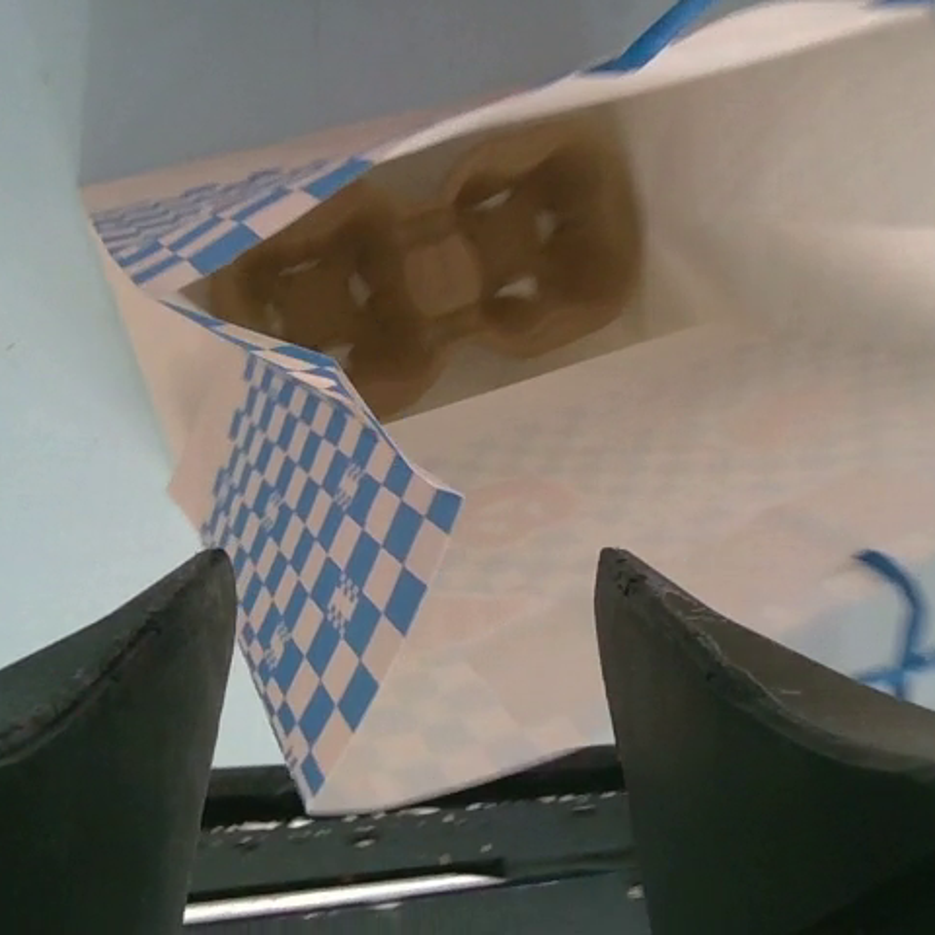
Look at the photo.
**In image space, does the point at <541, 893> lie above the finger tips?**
no

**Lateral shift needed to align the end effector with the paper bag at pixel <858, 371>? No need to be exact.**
right 17 centimetres

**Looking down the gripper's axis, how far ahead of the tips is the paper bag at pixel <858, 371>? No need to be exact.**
16 centimetres

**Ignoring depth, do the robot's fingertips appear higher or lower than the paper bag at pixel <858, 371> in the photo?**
lower

